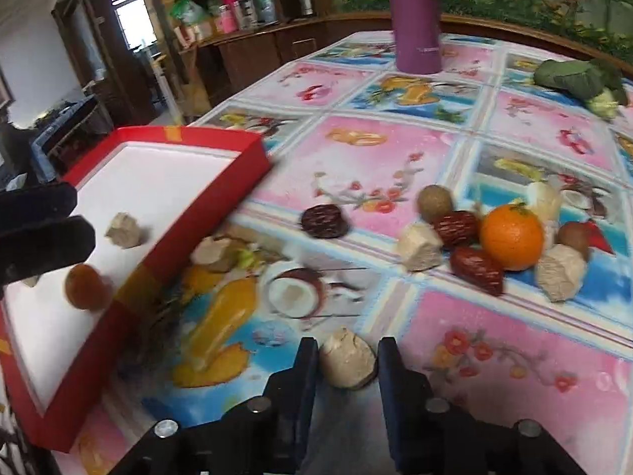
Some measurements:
Q: With equal real widths, which would appear narrower in the image: the orange fruit at (512, 232) or the purple flask at (422, 26)?
A: the purple flask
Q: Suppose the frame were flipped horizontally; would the rough beige chunk at (347, 359) then be leftward of the orange fruit at (512, 232)?
A: no
Q: Which side of the rough beige chunk at (347, 359) would I tap, left or right as seen in the image, to move it farther from the orange fruit at (512, 232)?
A: right
Q: If pixel size alone were used to judge real size, would that method underestimate or overestimate the purple flask at (422, 26) relative to the rough beige chunk at (347, 359)?
A: underestimate
